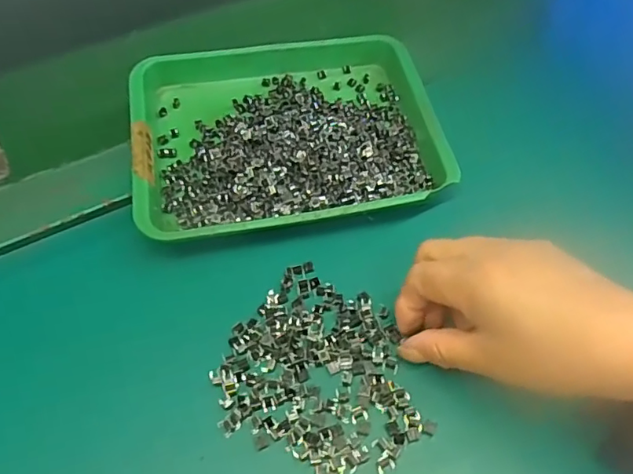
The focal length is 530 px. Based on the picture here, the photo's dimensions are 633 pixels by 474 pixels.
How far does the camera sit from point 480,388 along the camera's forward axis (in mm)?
297

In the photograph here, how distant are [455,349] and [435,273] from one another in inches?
1.59

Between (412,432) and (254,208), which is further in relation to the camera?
(254,208)

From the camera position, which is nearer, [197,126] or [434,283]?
[434,283]

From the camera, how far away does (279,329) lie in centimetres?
31.4

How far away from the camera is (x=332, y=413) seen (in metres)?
0.287

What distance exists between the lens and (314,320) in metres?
0.318

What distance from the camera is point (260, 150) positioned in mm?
375

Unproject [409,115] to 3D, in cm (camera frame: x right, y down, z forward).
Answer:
(7.1, -9.3, 41.1)

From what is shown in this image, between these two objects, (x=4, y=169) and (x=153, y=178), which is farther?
(x=4, y=169)

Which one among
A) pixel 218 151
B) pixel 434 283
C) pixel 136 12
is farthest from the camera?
pixel 136 12

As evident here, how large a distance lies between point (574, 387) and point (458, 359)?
0.055 metres

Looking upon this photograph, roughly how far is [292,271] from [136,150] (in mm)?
137

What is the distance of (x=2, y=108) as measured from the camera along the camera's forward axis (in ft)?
1.454

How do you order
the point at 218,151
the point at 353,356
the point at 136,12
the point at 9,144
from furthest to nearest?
the point at 136,12
the point at 9,144
the point at 218,151
the point at 353,356

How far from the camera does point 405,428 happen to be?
0.280m

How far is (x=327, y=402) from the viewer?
0.290 metres

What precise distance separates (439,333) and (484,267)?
1.85 inches

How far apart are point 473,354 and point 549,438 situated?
6.7 cm

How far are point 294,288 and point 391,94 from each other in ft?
0.616

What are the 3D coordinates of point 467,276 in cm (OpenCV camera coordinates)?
(7.3, 1.9, 25.8)

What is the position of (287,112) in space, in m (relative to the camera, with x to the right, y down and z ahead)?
(-0.021, -0.093, 0.401)

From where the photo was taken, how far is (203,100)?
413 millimetres
